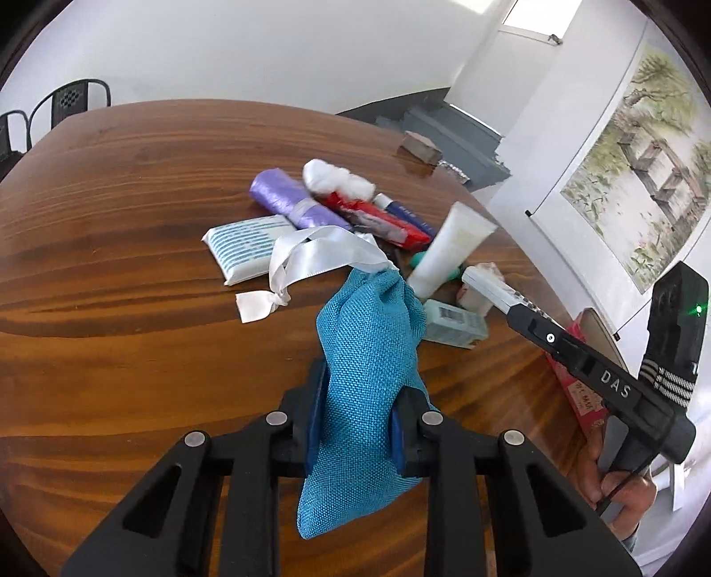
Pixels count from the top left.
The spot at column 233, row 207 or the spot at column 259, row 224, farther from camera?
The spot at column 233, row 207
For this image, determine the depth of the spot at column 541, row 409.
~220mm
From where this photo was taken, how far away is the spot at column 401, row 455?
~67mm
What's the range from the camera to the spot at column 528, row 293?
~371mm
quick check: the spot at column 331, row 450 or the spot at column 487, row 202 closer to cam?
The spot at column 331, row 450
